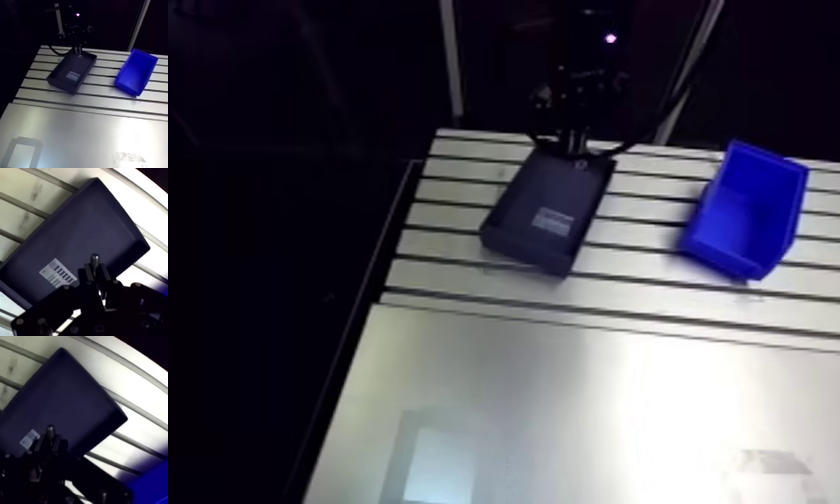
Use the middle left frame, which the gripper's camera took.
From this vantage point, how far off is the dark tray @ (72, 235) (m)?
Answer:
0.238 m
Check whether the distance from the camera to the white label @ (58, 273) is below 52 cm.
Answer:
yep
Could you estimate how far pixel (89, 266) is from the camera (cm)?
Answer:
17.1 cm
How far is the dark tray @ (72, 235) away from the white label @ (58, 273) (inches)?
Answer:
2.5 in
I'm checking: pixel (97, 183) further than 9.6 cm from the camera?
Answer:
yep
